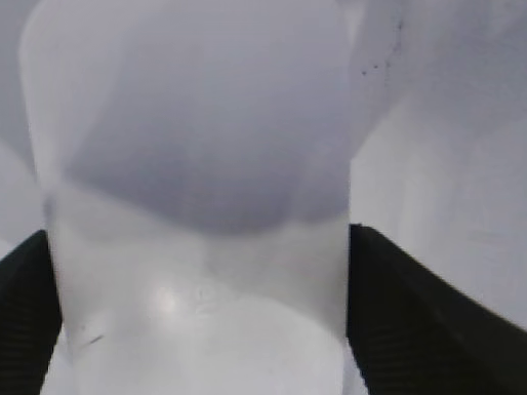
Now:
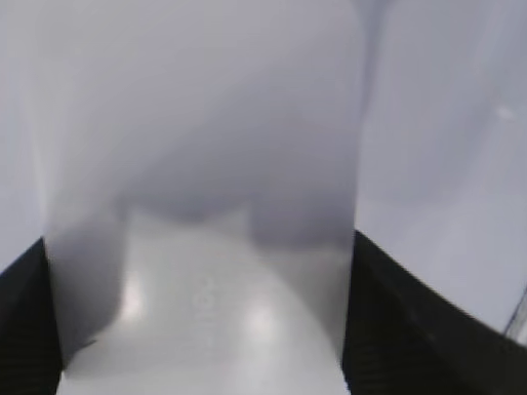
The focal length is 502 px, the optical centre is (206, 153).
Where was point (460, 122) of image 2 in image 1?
out of view
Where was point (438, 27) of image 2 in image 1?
out of view
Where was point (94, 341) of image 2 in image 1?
moved
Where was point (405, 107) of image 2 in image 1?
out of view
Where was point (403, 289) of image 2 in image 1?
on the gripper
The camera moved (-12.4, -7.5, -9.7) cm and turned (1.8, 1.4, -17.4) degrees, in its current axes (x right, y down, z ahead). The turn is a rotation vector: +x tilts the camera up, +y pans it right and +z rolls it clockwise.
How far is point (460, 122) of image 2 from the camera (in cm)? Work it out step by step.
Same point in image 1: out of view, so can't triangulate
Estimated depth: about 20.0 cm
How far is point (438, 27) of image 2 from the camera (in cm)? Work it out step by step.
Same point in image 1: out of view, so can't triangulate
Estimated depth: about 18.9 cm
